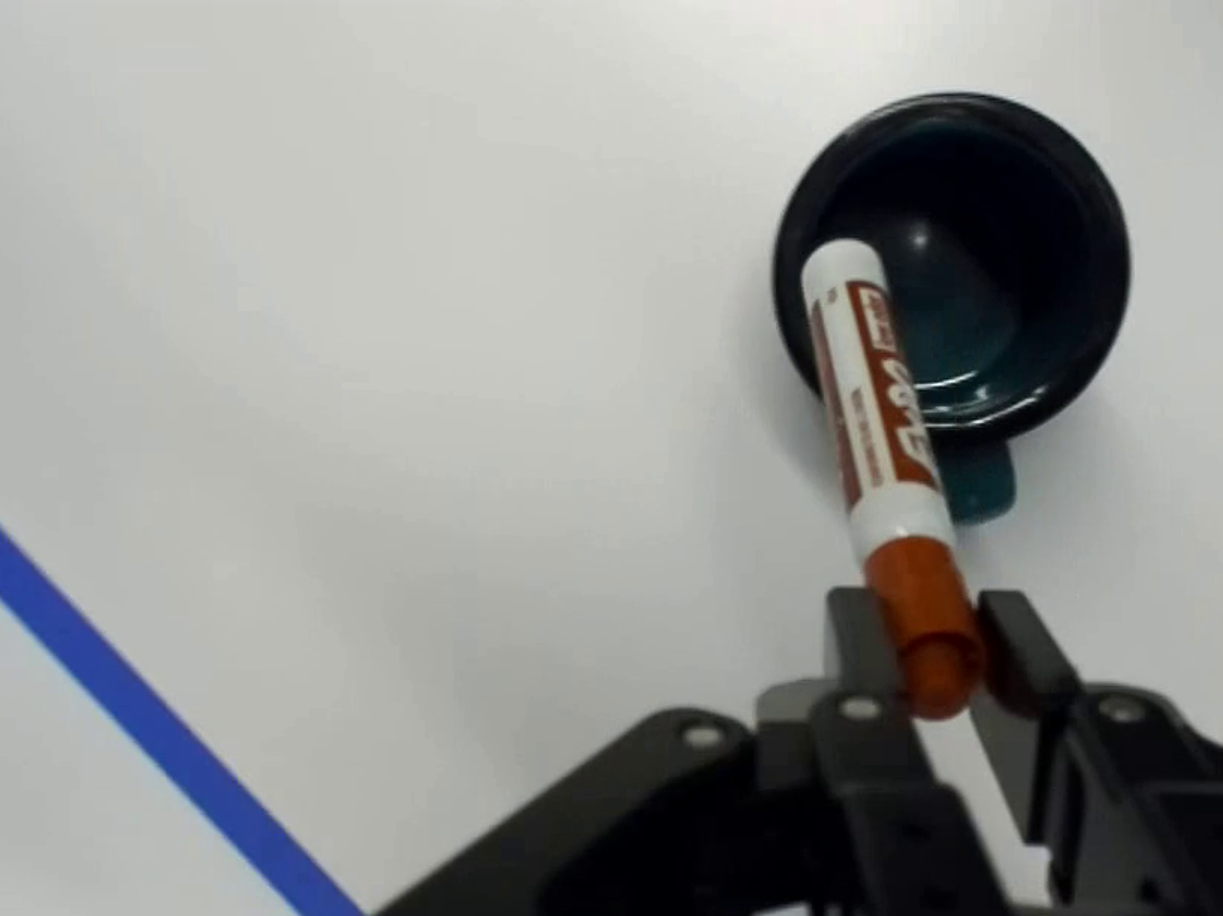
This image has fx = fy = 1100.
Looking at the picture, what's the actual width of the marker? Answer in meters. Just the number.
0.017
